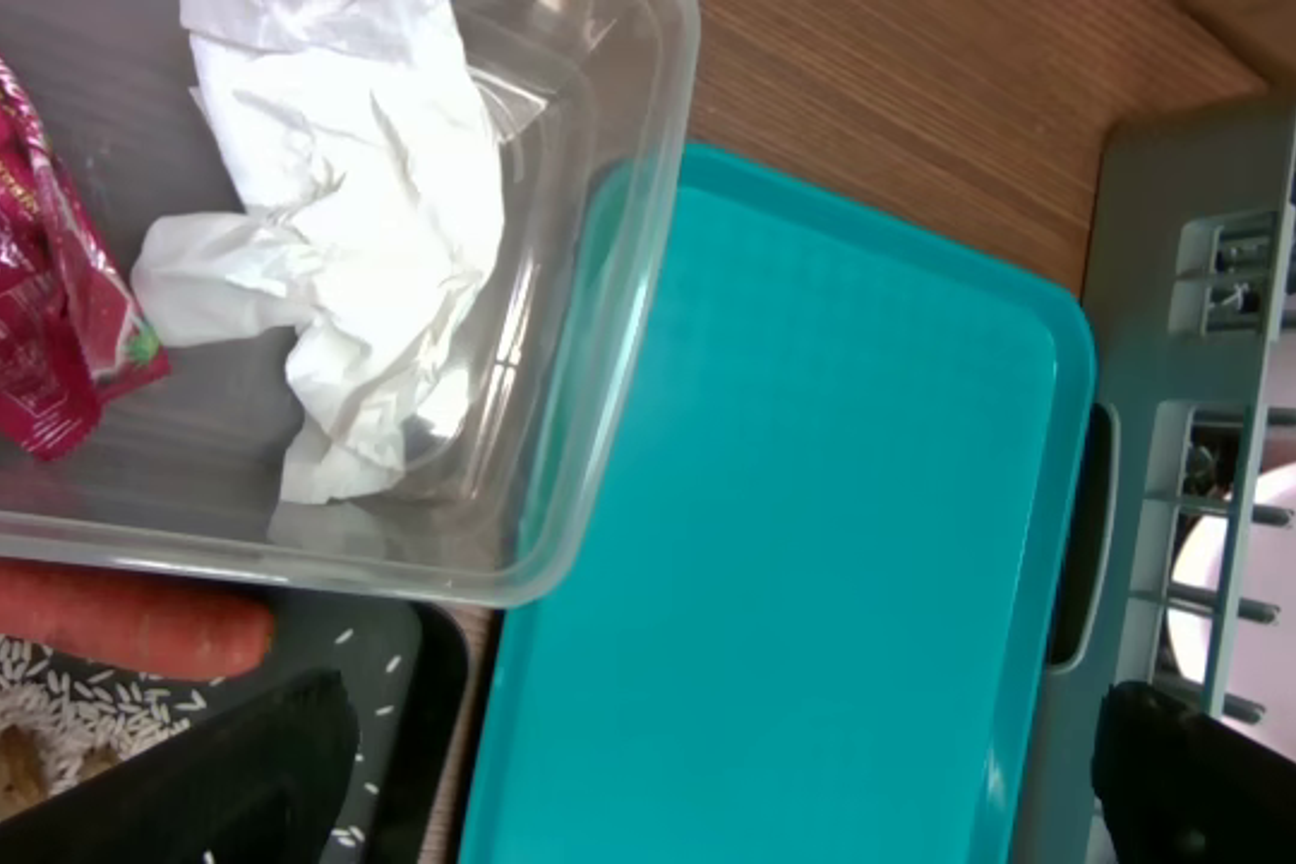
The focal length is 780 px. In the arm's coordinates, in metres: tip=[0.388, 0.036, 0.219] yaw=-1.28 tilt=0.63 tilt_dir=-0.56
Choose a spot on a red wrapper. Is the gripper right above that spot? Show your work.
Red wrapper: pixel (56, 337)
Spot straight below the gripper: (441, 493)
Offset right in the image ≈ -0.105 m
Offset up in the image ≈ 0.053 m
Image right, in the arm's axes = (cos(yaw), sin(yaw)) = (cos(-1.28), sin(-1.28)) = (0.287, -0.958)
Image up, in the arm's axes = (-sin(yaw), cos(yaw)) = (0.958, 0.287)
Move = offset right · image right + offset up · image up = -0.105 · (0.287, -0.958) + 0.053 · (0.958, 0.287) = (0.021, 0.116) m
New position = tip + move = (0.388, 0.036) + (0.021, 0.116) = (0.409, 0.152) m
Length of the move = √(0.021² + 0.116²) = 0.118 m
Lined up (within 0.02 m)? 0.118 ≥ 0.02, so no
